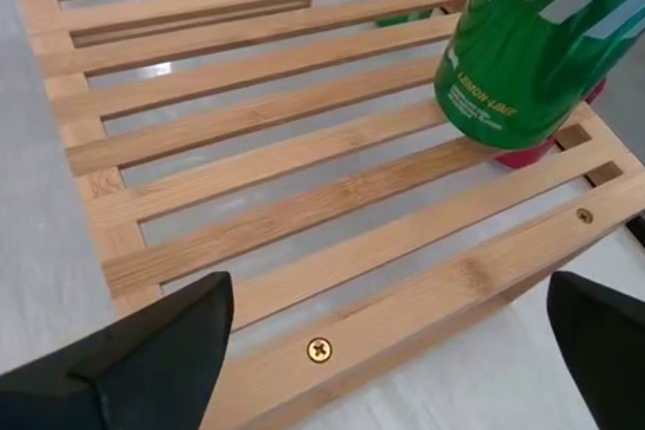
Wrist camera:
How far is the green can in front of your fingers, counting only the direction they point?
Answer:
~8 centimetres
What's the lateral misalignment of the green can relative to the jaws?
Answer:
right: 6 centimetres
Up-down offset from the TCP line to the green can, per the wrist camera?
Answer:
up: 6 centimetres
